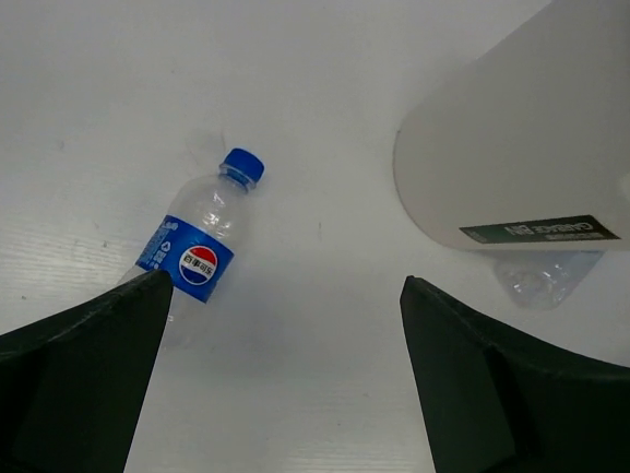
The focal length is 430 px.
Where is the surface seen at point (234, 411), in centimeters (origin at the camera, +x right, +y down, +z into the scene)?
(-6.5, 14.0, 34.0)

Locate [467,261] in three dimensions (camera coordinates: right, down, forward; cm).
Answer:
(15.2, 2.5, 43.3)

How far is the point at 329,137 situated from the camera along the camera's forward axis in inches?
15.41

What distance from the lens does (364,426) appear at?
0.378 metres

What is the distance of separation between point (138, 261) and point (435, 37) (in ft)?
1.198

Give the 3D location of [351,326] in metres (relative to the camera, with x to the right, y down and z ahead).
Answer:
(0.032, 0.079, 0.382)

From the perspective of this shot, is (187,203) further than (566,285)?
No

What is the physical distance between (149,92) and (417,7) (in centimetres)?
28.5

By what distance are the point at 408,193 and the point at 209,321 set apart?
209 millimetres

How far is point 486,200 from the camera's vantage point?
0.313 m

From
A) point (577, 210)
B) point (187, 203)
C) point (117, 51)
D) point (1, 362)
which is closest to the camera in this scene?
point (1, 362)

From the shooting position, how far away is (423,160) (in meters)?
0.367

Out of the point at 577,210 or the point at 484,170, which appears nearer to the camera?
the point at 577,210

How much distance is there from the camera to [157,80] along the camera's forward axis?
1.122 feet

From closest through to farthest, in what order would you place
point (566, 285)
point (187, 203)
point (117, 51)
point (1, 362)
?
point (1, 362) < point (187, 203) < point (117, 51) < point (566, 285)

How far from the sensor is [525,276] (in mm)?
457

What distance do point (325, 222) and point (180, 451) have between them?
0.218 m

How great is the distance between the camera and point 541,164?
0.836 ft

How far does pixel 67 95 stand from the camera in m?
0.317

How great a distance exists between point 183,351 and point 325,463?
0.510ft

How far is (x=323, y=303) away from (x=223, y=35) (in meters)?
0.247

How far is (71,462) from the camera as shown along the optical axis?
0.087 meters

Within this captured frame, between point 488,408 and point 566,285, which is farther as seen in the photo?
point 566,285
